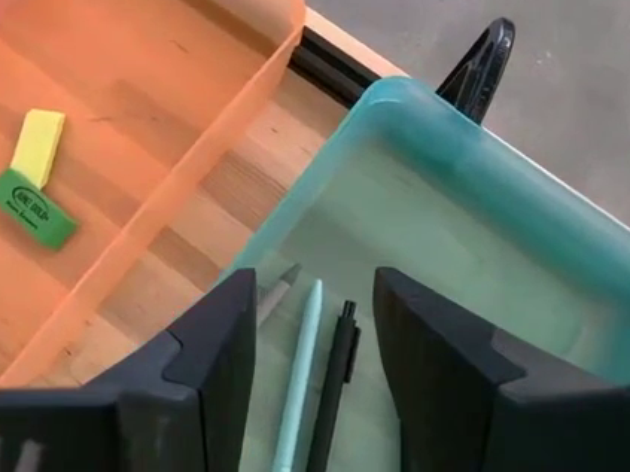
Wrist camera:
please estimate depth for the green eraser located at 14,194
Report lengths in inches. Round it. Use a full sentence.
From the viewpoint of this photo, the green eraser located at 14,194 is 10 inches away.
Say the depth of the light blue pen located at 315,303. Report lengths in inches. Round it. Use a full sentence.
From the viewpoint of this photo, the light blue pen located at 315,303 is 11 inches away.
